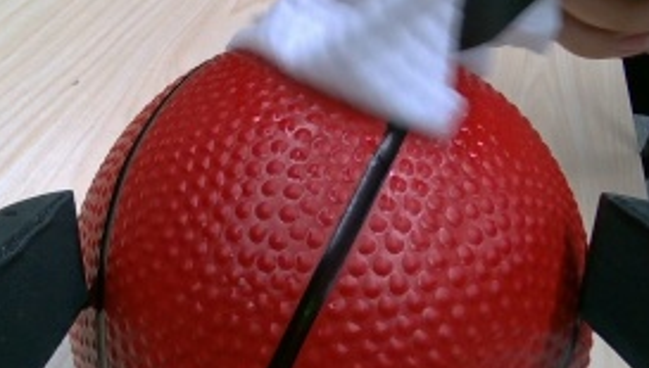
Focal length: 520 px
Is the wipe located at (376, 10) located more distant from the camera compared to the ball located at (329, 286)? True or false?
True.
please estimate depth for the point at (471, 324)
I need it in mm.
Approximately 78 millimeters.
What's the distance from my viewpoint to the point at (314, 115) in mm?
Approximately 83 millimeters.
